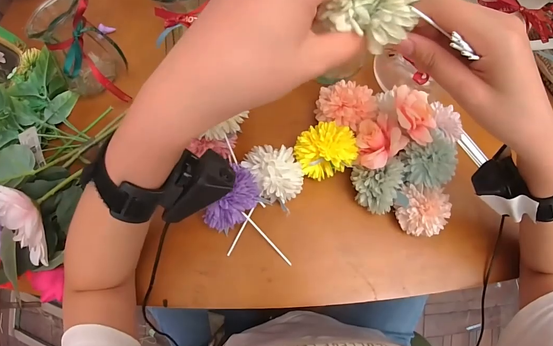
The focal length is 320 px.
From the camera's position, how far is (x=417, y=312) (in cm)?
53.3

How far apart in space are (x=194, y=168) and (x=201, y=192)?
0.056 ft

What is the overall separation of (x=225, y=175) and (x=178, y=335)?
0.45 m

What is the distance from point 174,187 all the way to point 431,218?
245 mm

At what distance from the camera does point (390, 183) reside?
11.82 inches

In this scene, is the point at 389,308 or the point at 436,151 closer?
the point at 436,151

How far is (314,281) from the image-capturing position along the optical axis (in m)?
0.32

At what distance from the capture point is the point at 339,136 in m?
0.31

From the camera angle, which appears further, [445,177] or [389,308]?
[389,308]

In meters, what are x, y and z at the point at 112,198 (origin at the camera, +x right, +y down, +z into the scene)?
(-0.104, 0.014, 0.184)

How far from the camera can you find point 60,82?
37.3 centimetres

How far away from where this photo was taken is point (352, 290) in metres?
0.32

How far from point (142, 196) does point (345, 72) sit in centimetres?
26.9

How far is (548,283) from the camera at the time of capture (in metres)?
0.26

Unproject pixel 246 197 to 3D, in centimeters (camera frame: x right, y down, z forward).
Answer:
(-2.8, 2.3, 29.6)

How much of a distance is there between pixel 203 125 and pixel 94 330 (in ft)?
0.57

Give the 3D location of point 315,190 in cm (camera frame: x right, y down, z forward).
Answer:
(4.1, 1.9, 33.7)

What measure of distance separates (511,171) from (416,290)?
173 millimetres

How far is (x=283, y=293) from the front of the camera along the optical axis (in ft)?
1.04

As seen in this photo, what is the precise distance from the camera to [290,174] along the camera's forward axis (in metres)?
0.32
